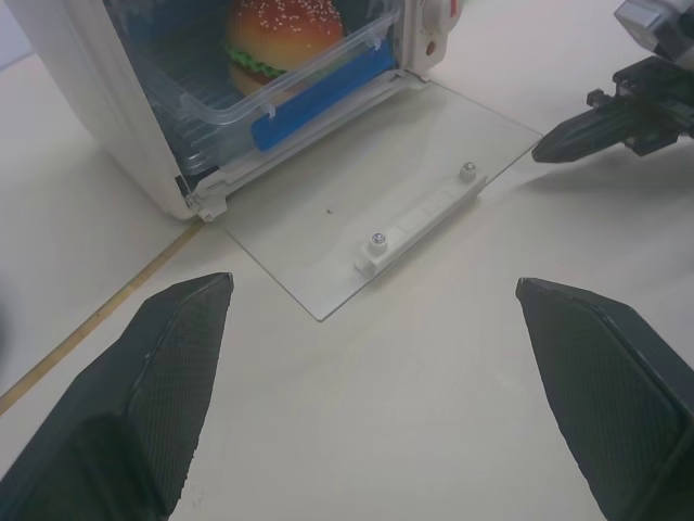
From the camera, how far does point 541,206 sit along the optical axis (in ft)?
1.018

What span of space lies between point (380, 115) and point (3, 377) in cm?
34.2

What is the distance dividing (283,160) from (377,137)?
91 millimetres

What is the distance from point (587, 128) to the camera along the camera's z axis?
309mm

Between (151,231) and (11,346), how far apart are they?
11.7 centimetres

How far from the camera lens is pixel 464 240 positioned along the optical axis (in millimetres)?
299

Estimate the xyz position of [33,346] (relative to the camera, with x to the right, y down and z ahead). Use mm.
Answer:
(-205, 55, 276)

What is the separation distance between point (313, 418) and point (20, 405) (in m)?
0.178

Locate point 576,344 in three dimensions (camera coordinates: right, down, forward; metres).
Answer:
(0.042, 0.015, 0.078)

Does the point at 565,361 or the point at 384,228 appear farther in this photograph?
the point at 384,228

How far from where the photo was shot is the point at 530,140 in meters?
0.353

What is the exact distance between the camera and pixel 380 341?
10.33 inches

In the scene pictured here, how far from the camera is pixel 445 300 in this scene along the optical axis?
274 millimetres

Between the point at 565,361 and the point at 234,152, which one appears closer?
the point at 565,361

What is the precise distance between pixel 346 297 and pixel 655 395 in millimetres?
226

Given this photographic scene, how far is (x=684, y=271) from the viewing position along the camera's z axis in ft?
0.893

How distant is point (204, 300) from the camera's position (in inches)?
3.35

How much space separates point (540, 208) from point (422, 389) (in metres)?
0.162

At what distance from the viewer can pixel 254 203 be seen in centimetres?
33.6

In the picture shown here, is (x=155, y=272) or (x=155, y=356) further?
(x=155, y=272)

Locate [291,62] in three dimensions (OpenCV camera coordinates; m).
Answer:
(-0.042, -0.151, 0.322)
